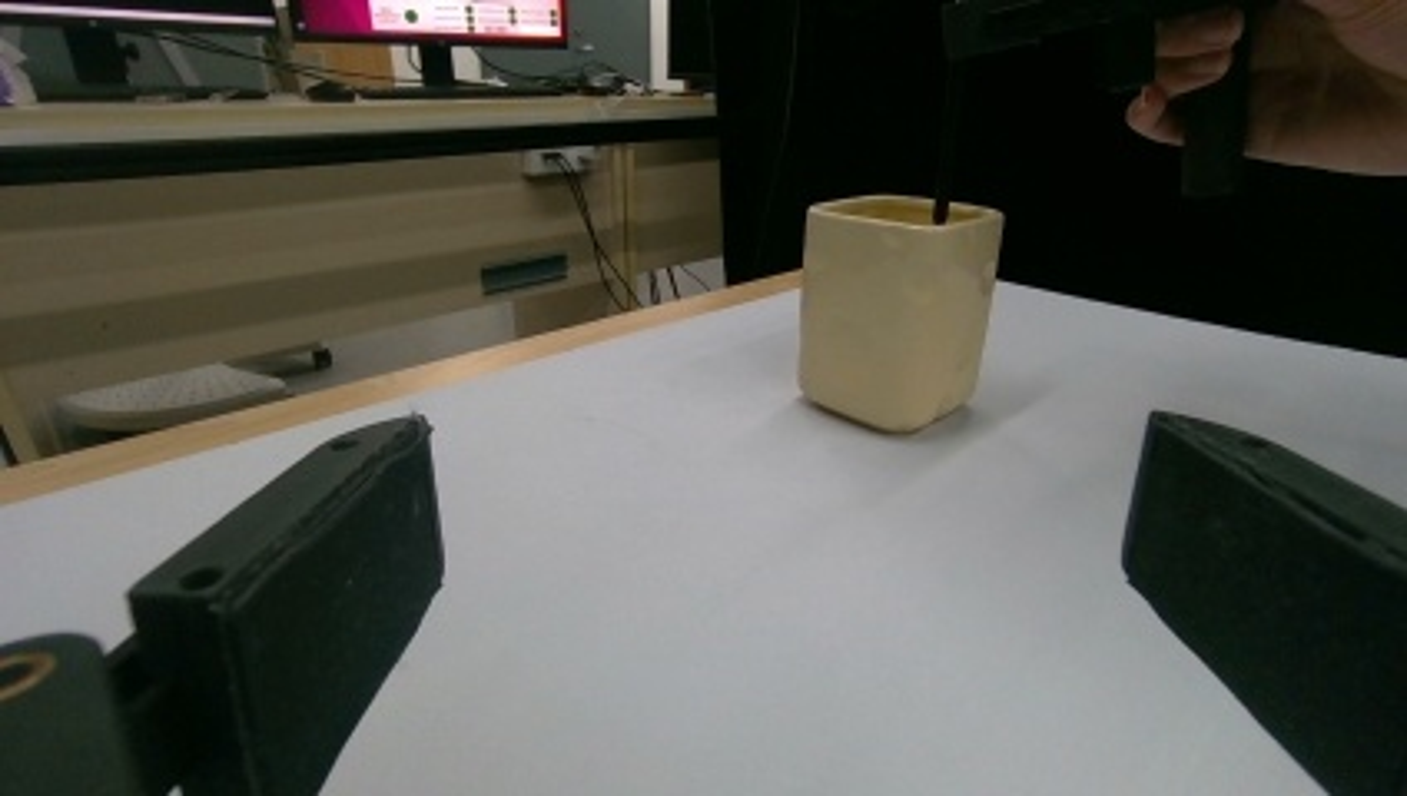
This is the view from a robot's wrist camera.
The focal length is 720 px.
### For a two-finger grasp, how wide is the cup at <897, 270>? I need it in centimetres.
That'd be about 9.7 cm.

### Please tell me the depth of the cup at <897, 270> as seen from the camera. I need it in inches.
The depth is 13.3 in.

